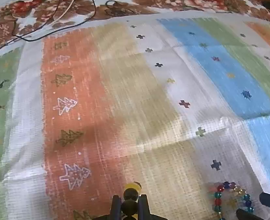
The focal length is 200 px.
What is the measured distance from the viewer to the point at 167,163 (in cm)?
25.9

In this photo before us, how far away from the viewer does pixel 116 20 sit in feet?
1.763

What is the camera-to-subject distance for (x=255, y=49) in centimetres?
48.2

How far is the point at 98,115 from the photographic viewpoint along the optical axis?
31.5cm

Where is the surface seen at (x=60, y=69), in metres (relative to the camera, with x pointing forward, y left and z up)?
(0.391, 0.150, 0.089)

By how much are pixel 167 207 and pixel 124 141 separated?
0.109 meters

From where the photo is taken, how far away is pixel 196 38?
1.590 feet

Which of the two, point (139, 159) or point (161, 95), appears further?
point (161, 95)

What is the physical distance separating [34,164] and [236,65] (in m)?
0.451

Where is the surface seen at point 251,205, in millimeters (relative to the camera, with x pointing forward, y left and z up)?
(215, -160, -120)

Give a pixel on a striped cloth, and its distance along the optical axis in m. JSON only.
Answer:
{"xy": [93, 75], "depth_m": 0.377}

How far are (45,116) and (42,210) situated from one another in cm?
15.9

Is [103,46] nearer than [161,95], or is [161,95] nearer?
[161,95]

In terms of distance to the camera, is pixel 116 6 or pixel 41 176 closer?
pixel 41 176

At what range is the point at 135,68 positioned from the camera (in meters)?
0.389

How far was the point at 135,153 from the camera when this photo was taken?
269 millimetres

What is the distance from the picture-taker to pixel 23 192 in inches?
8.81
